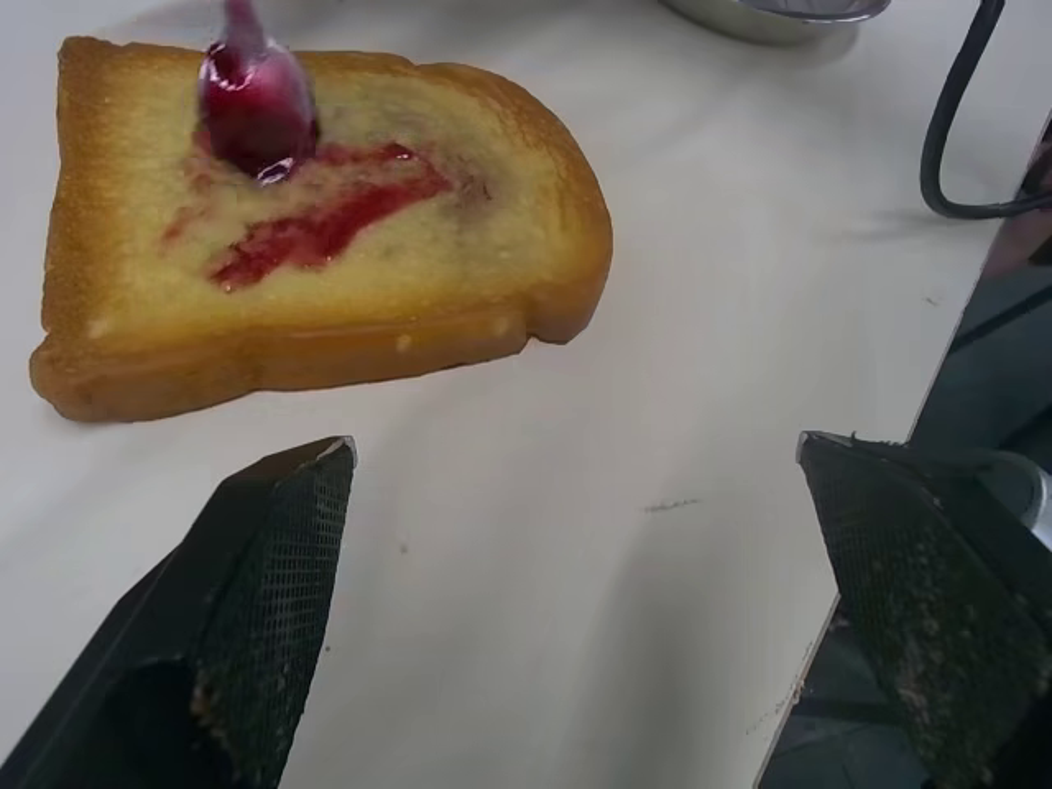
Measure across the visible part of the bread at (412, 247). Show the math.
Real size ≈ 13.2 cm
Edge pixels: (49, 227), (610, 258)
Size in the image = √((610 - 49)² + (258 - 227)²) = 562 px
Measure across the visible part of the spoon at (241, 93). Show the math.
Real size ≈ 2.6 cm
Edge pixels: (200, 104), (307, 77)
Size in the image = √((307 - 200)² + (104 - 77)²) = 110 px
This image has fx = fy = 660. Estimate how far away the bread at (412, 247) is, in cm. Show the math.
Distance = focal length · real size / size in the image = 660 · 13.2 / 562 = 15.5 cm
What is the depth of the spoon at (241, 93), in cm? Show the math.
Distance = focal length · real size / size in the image = 660 · 2.6 / 110 = 15.6 cm
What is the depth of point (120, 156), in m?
0.156
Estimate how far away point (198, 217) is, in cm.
15.0
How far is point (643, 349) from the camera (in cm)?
18.0
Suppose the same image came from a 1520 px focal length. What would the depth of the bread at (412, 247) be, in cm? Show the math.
Distance = focal length · real size / size in the image = 1520 · 13.2 / 562 = 35.7 cm
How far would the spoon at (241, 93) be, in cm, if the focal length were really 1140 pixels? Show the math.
Distance = focal length · real size / size in the image = 1140 · 2.6 / 110 = 26.9 cm
